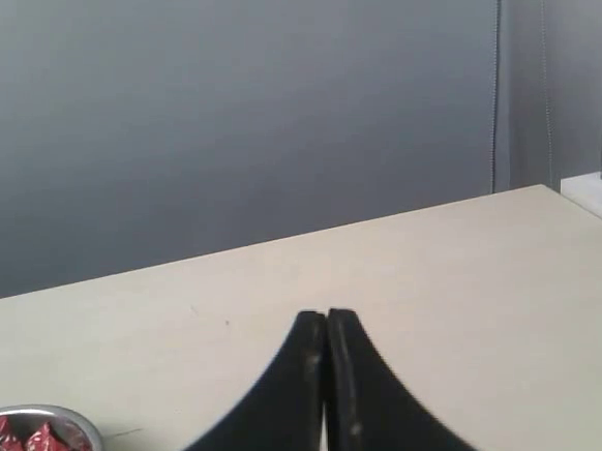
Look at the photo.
What's the horizontal offset of the steel bowl at [72, 427] from the tool tip in this view?
(A) 7in to the left
(B) 7in to the right
Answer: A
Which vertical way does the arm shift, in its camera's picture, to aim straight at the steel bowl at [72, 427]?
(A) down
(B) up
Answer: A
In the direction the gripper is pointing, how far off is the steel bowl at [72, 427]?
(A) 12in
(B) 26in
(C) 8in
(D) 17in
Answer: C
